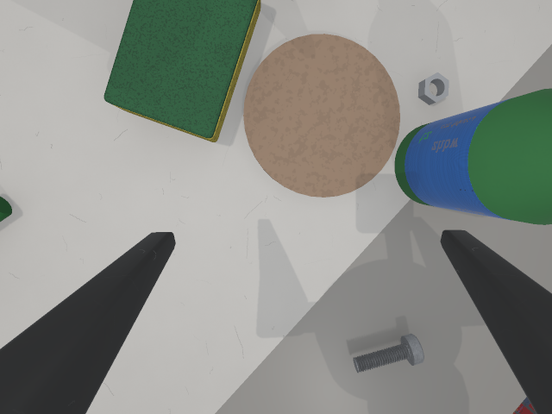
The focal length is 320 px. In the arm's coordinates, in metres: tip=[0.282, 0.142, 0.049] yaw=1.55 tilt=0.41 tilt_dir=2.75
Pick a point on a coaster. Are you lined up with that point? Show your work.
Coaster: at (322, 116)
Where the gripper would land: (281, 206)
Gap right in the picture ≈ 0.026 m
Gap up in the picture ≈ 0.056 m
Picture right, in the arm's axes = (cos(yaw), sin(yaw)) = (cos(1.55), sin(1.55)) = (0.021, 1.000)
Picture up, in the arm's axes = (-sin(yaw), cos(yaw)) = (-1.000, 0.021)
Move = gap right × picture right + gap up × picture up = 0.026 × (0.021, 1.000) + 0.056 × (-1.000, 0.021) = (-0.055, 0.027) m
New position = tip + move = (0.282, 0.142) + (-0.055, 0.027) = (0.227, 0.169) m
Length of the move = √((-0.055)² + 0.027²) = 0.061 m
Lined up (within 0.02 m)? 0.061 ≥ 0.02, so no
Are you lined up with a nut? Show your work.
Nut: at (440, 85)
Where the gripper would land: (281, 206)
Gap right in the picture ≈ 0.103 m
Gap up in the picture ≈ 0.076 m
Picture right, in the arm's axes = (cos(yaw), sin(yaw)) = (cos(1.55), sin(1.55)) = (0.021, 1.000)
Picture up, in the arm's axes = (-sin(yaw), cos(yaw)) = (-1.000, 0.021)
Move = gap right × picture right + gap up × picture up = 0.103 × (0.021, 1.000) + 0.076 × (-1.000, 0.021) = (-0.074, 0.105) m
New position = tip + move = (0.282, 0.142) + (-0.074, 0.105) = (0.208, 0.247) m
Length of the move = √((-0.074)² + 0.105²) = 0.128 m
Lined up (within 0.02 m)? 0.128 ≥ 0.02, so no
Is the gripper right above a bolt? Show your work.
Bolt: at (392, 354)
Where the gripper would land: (281, 206)
Gap right in the picture ≈ 0.072 m
Gap up in the picture ≈ -0.100 m
Picture right, in the arm's axes = (cos(yaw), sin(yaw)) = (cos(1.55), sin(1.55)) = (0.021, 1.000)
Picture up, in the arm's axes = (-sin(yaw), cos(yaw)) = (-1.000, 0.021)
Move = gap right × picture right + gap up × picture up = 0.072 × (0.021, 1.000) + (-0.100) × (-1.000, 0.021) = (0.102, 0.070) m
New position = tip + move = (0.282, 0.142) + (0.102, 0.070) = (0.384, 0.212) m
Length of the move = √(0.102² + 0.070²) = 0.124 m
Lined up (within 0.02 m)? 0.124 ≥ 0.02, so no
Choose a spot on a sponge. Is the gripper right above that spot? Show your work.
Sponge: at (182, 61)
Where the gripper would land: (281, 206)
Gap right in the picture ≈ -0.052 m
Gap up in the picture ≈ 0.077 m
Picture right, in the arm's axes = (cos(yaw), sin(yaw)) = (cos(1.55), sin(1.55)) = (0.021, 1.000)
Picture up, in the arm's axes = (-sin(yaw), cos(yaw)) = (-1.000, 0.021)
Move = gap right × picture right + gap up × picture up = -0.052 × (0.021, 1.000) + 0.077 × (-1.000, 0.021) = (-0.078, -0.050) m
New position = tip + move = (0.282, 0.142) + (-0.078, -0.050) = (0.204, 0.092) m
Length of the move = √((-0.078)² + (-0.050)²) = 0.093 m
Lined up (within 0.02 m)? 0.093 ≥ 0.02, so no
